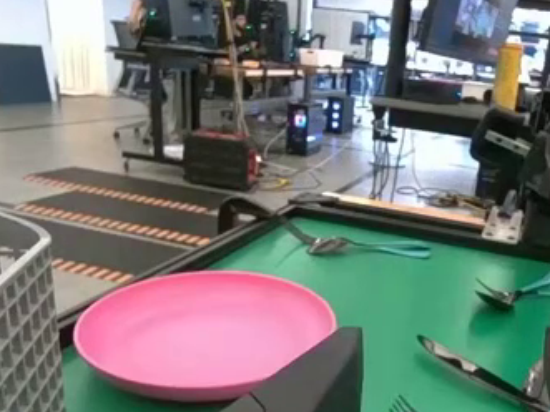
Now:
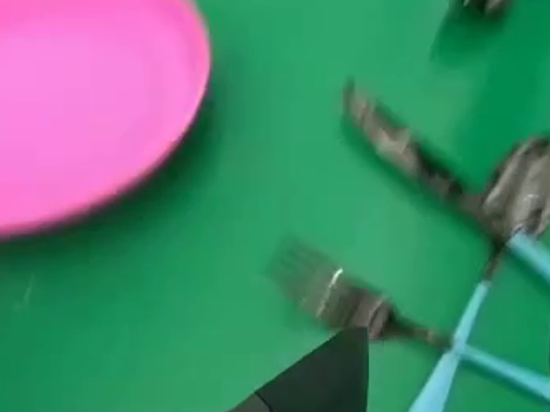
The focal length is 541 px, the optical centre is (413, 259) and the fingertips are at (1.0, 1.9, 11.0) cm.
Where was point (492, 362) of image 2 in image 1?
out of view
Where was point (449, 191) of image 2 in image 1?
[499, 388]
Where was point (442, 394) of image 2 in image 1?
out of view
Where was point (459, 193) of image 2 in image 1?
[506, 391]
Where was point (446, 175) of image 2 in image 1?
[495, 381]
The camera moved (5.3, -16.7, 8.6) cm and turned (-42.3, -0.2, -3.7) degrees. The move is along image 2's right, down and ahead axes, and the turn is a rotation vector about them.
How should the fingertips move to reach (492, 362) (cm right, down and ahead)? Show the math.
In image 1: out of view, so can't triangulate
Depth by eye ≈ 25.4 cm
Right of the camera = (x - centre x) * depth / focal length = (492 - 413) * 25.4 / 541 = 3.7 cm
Down from the camera = (y - centre y) * depth / focal length = (362 - 259) * 25.4 / 541 = 4.8 cm
Offset = (right, down, depth) - fingertips = (3.7, 4.8, 25.4) - (1.0, 1.9, 11.0) = (2.7, 2.9, 14.4) cm
Between the fingers? no
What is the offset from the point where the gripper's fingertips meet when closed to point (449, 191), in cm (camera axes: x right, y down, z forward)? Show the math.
In image 1: (499, 388)
Lens distortion: small
Corrected for the turn = (499, 388) rotated by (42.3, 0.2, 3.7) degrees = (515, -33)
Shift in y = -33 - 191 = -224 px
Pixels from centre = -33 - 259 = -292 px
Depth = (focal length * move down - pixels from centre * move ahead) / shift = (541 * (-16.7) - (-292) * 8.6) / (-224) = (-9034.7 - (-2511.2)) / (-224) = -6523.5 / (-224) = 29.1 cm
Right of the camera = (x - centre x) * depth / focal length = (449 - 413) * 29.1 / 541 = 1.9 cm
Down from the camera = (y - centre y) * depth / focal length = (191 - 259) * 29.1 / 541 = -3.7 cm
Offset = (right, down, depth) - fingertips = (1.9, -3.7, 29.1) - (1.0, 1.9, 11.0) = (0.9, -5.6, 18.1) cm
Between the fingers? no
